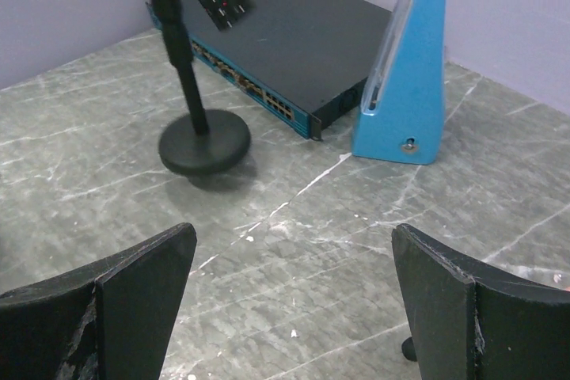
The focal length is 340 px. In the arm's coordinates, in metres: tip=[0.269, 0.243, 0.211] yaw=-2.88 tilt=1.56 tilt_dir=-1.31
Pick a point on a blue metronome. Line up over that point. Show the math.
Blue metronome: at (399, 128)
Spot straight below the gripper: (308, 353)
Gap right in the picture ≈ 0.109 m
Gap up in the picture ≈ 0.230 m
Picture right, in the arm's axes = (cos(yaw), sin(yaw)) = (cos(-2.88), sin(-2.88)) = (-0.966, -0.259)
Picture up, in the arm's axes = (-sin(yaw), cos(yaw)) = (0.259, -0.966)
Move = gap right × picture right + gap up × picture up = 0.109 × (-0.966, -0.259) + 0.230 × (0.259, -0.966) = (-0.046, -0.250) m
New position = tip + move = (0.269, 0.243) + (-0.046, -0.250) = (0.223, -0.007) m
Length of the move = √((-0.046)² + (-0.250)²) = 0.254 m
Already lined up (within 0.02 m)? 0.254 ≥ 0.02, so no
